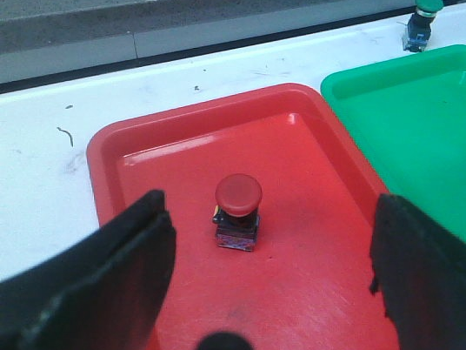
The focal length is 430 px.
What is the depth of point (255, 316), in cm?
35.7
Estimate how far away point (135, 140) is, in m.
0.453
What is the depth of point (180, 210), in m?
0.418
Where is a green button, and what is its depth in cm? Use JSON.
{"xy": [429, 3], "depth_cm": 58.7}
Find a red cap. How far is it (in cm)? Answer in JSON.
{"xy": [238, 193], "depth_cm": 34.7}
